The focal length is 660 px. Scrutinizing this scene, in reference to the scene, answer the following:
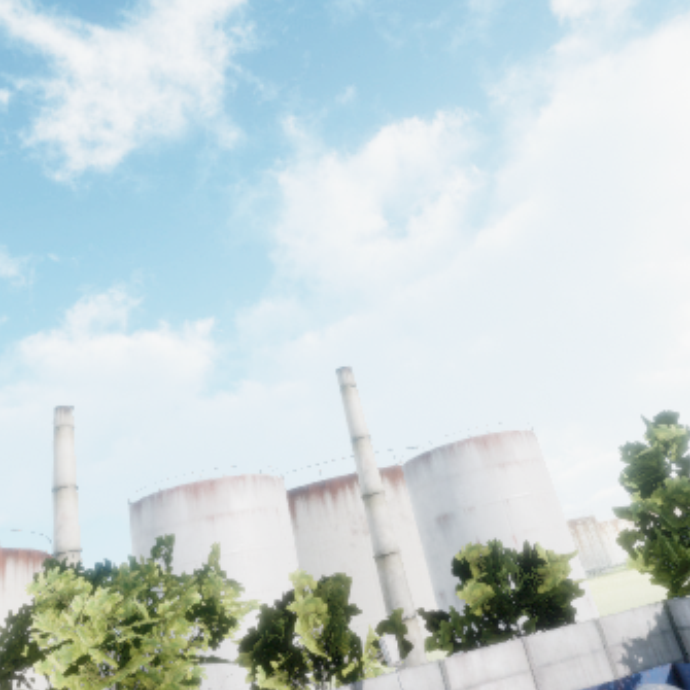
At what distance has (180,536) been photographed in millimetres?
50461

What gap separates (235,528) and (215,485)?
3622mm

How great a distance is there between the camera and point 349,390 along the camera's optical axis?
5878cm

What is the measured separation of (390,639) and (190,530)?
32789mm

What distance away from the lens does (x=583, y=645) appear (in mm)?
23498

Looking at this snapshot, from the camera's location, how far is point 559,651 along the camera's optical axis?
23214 millimetres

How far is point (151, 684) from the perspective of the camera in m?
23.0

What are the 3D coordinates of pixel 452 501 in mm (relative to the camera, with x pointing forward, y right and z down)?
(58302, 9134, 13531)

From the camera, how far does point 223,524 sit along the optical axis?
50.9 meters

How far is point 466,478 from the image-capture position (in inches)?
2291

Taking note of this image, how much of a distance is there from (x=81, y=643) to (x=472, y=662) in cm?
1300

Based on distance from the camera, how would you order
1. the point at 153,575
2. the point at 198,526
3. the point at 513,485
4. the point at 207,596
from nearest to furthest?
the point at 207,596 → the point at 153,575 → the point at 198,526 → the point at 513,485

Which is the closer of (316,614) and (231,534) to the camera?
(316,614)

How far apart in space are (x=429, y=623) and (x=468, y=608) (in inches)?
115

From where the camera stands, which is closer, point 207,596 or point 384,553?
point 207,596

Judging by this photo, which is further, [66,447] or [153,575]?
[66,447]

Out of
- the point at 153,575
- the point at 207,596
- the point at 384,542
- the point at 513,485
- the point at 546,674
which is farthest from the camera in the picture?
the point at 513,485

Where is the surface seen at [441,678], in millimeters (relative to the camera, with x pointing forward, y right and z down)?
(22008, 3048, 10656)

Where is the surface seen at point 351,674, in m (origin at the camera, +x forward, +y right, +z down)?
(22.82, 0.16, 10.96)

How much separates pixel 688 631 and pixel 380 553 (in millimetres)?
31784

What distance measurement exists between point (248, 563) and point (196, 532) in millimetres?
4492

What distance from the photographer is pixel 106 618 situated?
22.2 m

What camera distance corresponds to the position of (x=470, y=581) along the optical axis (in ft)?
89.7
